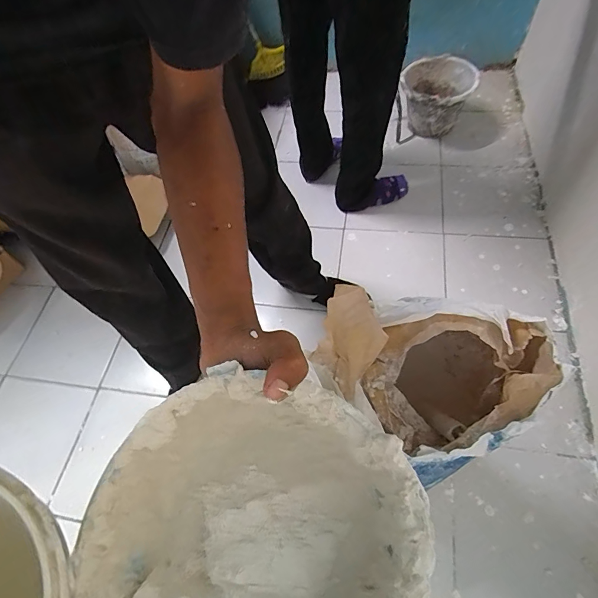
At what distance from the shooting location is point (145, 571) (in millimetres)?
254

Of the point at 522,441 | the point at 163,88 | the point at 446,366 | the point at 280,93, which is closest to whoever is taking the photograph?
the point at 163,88

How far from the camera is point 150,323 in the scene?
29.92 inches

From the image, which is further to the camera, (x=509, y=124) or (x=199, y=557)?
(x=509, y=124)

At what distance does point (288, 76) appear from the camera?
1.08 m

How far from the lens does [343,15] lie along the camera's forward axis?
0.81 metres

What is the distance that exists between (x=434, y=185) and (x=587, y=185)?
1.274 feet

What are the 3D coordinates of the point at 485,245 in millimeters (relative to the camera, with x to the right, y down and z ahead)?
(521, -150, 1057)

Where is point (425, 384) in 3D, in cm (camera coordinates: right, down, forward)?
(23.2, 15.7, 69.1)

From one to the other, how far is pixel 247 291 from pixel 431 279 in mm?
815

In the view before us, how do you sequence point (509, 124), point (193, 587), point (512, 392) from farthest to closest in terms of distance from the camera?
1. point (509, 124)
2. point (512, 392)
3. point (193, 587)

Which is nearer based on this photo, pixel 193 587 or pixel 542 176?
pixel 193 587

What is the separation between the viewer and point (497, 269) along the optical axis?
3.308ft

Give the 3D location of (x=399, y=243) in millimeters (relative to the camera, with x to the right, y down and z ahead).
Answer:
(293, -162, 1106)

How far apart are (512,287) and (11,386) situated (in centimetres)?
136.9

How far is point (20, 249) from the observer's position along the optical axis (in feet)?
3.92

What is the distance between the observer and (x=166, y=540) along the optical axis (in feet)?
0.86

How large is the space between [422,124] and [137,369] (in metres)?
1.16

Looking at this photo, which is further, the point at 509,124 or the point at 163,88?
the point at 509,124

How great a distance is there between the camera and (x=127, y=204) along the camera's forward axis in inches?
25.00

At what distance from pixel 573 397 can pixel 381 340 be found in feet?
2.21

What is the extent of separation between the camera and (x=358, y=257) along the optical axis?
42.91 inches

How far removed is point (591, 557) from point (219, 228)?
892 millimetres
